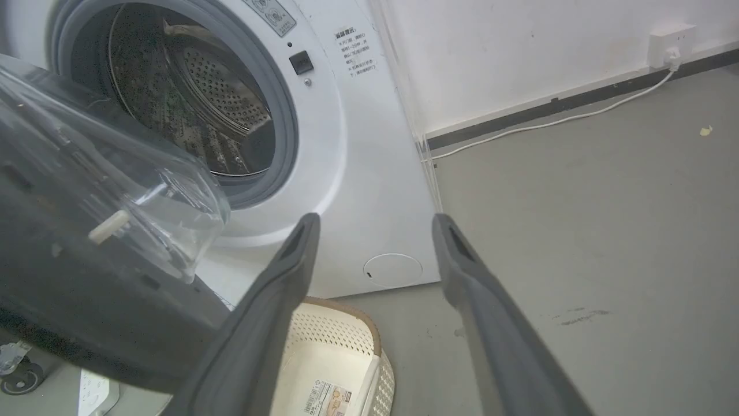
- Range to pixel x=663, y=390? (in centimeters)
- about 35.2 cm
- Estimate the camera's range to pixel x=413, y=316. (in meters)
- about 0.570 m
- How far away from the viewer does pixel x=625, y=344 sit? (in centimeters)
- about 40.6 cm
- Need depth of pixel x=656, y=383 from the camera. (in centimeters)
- about 36.0 cm
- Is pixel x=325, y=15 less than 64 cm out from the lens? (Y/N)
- Y
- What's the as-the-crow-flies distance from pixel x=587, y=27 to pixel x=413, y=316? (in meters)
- about 0.864 m
